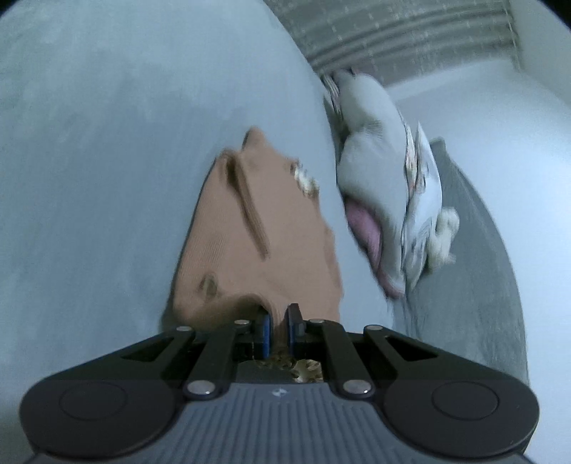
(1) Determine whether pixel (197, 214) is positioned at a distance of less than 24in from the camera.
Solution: yes
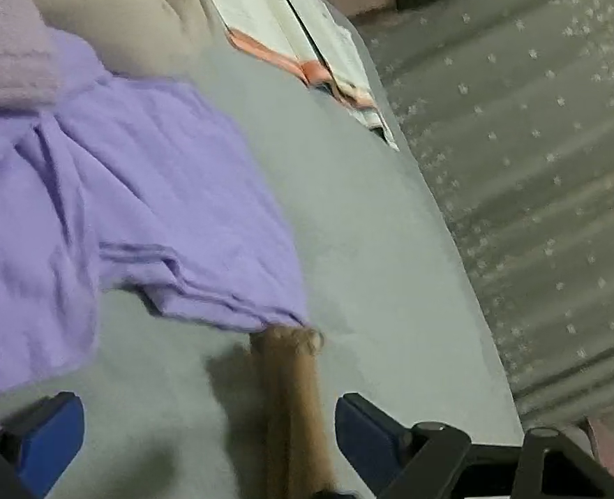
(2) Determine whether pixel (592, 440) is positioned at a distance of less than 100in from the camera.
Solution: yes
